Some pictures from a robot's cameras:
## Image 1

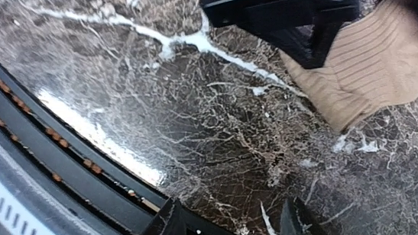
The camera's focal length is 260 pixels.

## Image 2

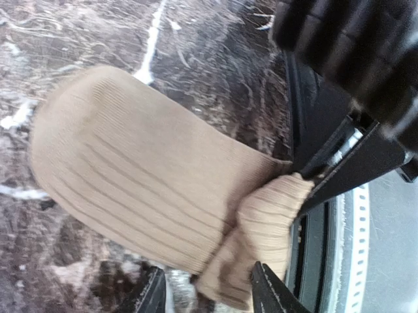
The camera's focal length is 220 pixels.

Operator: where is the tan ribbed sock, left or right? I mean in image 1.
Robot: right
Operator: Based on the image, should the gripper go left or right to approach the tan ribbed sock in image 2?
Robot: left
